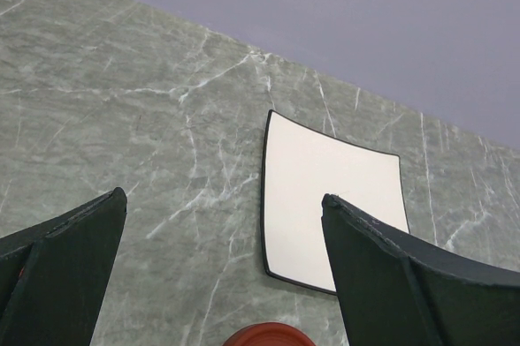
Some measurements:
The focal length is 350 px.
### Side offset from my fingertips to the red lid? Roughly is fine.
3 cm right

